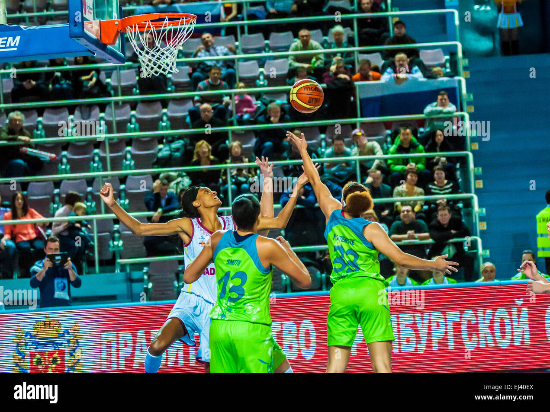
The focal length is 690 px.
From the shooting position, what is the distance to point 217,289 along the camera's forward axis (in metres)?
5.91

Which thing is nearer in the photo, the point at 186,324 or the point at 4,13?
the point at 186,324

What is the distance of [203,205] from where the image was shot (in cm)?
630

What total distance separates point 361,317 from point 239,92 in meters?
6.23

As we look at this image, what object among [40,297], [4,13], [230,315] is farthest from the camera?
[40,297]

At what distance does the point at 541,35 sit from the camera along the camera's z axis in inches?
565

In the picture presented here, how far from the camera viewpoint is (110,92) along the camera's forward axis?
458 inches

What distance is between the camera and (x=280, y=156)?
10.1m

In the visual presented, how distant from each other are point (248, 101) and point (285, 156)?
5.34ft

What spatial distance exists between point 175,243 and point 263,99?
110 inches

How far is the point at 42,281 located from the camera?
8400 millimetres

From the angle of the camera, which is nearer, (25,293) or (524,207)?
(25,293)

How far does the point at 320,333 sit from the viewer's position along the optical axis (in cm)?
741

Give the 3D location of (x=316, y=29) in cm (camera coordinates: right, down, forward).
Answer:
(77, -328, 1274)

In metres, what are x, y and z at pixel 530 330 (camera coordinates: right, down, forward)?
(2.73, 1.32, 7.32)

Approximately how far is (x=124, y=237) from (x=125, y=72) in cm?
357

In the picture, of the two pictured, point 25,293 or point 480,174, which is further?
point 480,174

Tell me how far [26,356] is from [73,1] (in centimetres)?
386

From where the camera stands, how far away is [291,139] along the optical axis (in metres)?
6.48

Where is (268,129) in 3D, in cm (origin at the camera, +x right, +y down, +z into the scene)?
(-9, -117, 1048)

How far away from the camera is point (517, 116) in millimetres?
11916

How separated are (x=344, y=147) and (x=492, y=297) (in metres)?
3.49

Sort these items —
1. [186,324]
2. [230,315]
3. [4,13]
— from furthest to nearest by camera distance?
[4,13], [186,324], [230,315]
